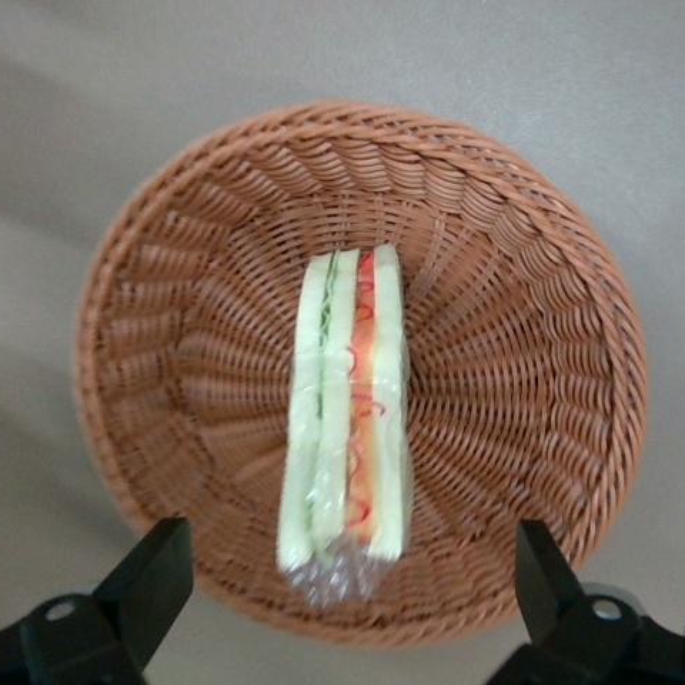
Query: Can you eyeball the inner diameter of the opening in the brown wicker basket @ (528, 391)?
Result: 274 millimetres
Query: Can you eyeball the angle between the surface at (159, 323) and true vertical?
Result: 39 degrees
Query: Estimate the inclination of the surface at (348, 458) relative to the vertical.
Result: 50 degrees
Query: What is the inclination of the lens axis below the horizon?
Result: 70 degrees
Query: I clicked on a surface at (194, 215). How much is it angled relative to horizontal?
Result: 57 degrees
